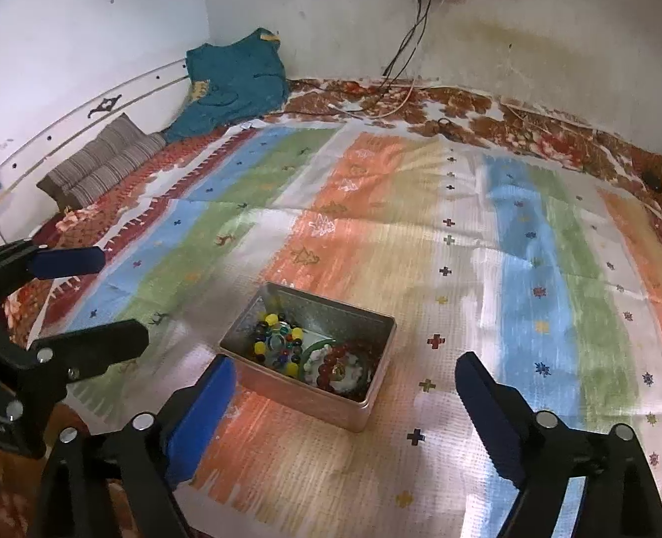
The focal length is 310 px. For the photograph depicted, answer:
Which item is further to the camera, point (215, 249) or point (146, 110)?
point (146, 110)

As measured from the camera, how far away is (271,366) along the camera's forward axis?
296 mm

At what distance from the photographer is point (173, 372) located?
0.29 m

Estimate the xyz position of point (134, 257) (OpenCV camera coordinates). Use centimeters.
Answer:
(-33.8, -2.3, 44.7)

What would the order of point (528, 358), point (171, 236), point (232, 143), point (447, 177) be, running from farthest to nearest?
point (232, 143) > point (447, 177) > point (171, 236) > point (528, 358)

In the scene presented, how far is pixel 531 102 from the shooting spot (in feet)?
2.54

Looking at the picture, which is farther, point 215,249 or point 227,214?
point 227,214

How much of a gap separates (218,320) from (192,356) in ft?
0.18

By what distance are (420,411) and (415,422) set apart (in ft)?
0.04

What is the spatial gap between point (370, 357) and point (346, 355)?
0.079 feet

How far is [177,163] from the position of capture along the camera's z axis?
2.337 ft

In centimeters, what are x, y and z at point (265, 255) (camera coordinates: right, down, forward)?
(-9.2, -2.0, 42.6)

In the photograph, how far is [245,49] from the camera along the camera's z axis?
0.96 m

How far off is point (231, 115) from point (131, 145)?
1.110ft

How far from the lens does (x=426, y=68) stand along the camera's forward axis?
867 millimetres

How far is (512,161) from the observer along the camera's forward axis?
624mm

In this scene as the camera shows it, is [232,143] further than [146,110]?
No

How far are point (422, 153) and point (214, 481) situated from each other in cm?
68.7

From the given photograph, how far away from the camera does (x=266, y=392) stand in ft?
0.89

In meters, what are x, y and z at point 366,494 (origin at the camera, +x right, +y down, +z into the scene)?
(0.026, 0.184, 0.201)

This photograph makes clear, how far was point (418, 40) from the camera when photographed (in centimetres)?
80.4

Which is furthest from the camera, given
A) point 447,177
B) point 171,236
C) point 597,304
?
point 447,177

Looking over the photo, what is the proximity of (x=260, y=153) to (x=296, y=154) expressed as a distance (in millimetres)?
93
